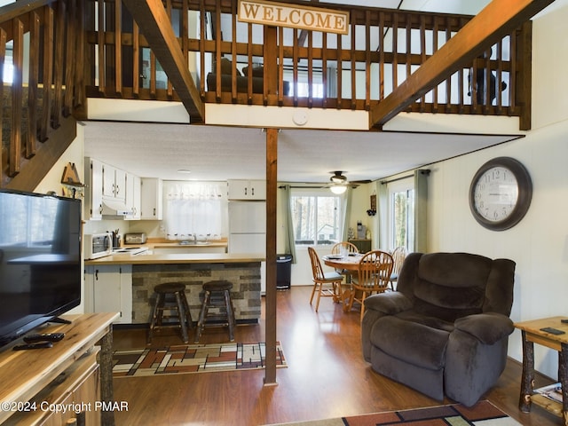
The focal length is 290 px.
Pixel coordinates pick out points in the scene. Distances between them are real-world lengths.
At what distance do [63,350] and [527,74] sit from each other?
384 centimetres

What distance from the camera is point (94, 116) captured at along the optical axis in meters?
2.19

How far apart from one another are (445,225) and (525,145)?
51.5 inches

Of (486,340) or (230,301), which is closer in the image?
(486,340)

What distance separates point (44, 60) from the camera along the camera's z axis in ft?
5.83

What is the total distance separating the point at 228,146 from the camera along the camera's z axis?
3.00 meters

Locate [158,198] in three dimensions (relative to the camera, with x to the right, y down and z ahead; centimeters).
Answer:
(-230, -27, 534)

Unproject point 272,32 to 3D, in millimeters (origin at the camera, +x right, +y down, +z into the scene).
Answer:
(-94, -1419, 2291)

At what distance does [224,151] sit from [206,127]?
0.81 m

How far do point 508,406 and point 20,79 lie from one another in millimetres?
3724

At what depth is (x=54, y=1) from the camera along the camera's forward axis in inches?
72.8

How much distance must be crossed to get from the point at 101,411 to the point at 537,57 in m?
4.18

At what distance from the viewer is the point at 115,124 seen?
2311 millimetres

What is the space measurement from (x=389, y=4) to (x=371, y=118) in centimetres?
309

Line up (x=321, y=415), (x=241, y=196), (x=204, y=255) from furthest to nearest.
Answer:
(x=241, y=196) → (x=204, y=255) → (x=321, y=415)

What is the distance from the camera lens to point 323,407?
2.11 meters

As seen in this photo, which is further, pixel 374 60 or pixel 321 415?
pixel 374 60

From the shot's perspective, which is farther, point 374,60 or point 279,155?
point 279,155

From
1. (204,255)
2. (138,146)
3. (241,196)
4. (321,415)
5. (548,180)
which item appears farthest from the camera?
(241,196)

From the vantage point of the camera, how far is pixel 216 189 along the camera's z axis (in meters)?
5.81

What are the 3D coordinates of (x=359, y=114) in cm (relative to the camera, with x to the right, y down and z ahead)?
(64, -83, 247)

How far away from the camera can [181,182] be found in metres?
5.72

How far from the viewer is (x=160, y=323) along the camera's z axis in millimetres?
3338
